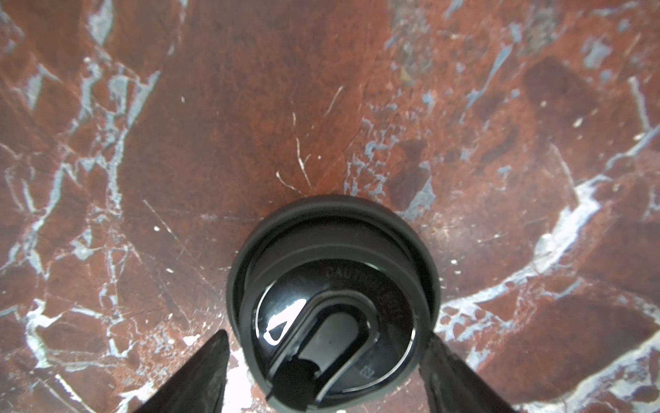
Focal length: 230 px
Question: how far r the fingers from the small black round lid @ (x=333, y=297)
(A) 2.6 centimetres (B) 1.4 centimetres (C) 4.8 centimetres (D) 8.7 centimetres
Answer: A

